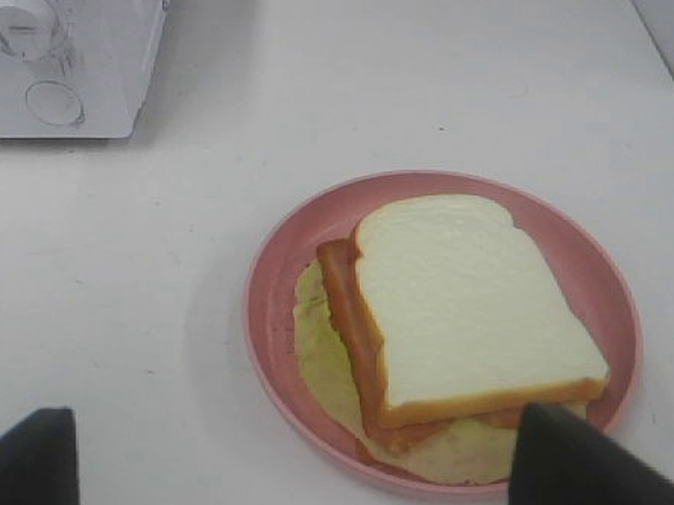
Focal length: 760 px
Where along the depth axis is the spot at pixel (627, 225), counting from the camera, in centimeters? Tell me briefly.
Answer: Estimated at 49.6cm.
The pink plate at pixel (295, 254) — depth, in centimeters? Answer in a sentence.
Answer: It's 44.8cm away.
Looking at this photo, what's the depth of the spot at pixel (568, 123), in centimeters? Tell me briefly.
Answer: 56.6cm, roughly.
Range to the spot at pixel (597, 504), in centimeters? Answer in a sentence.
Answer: That's 9.5cm.
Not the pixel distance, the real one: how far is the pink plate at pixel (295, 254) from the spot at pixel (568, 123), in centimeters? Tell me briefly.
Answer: Close to 24.5cm.
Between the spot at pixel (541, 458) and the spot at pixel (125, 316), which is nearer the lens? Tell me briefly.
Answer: The spot at pixel (541, 458), it seems.
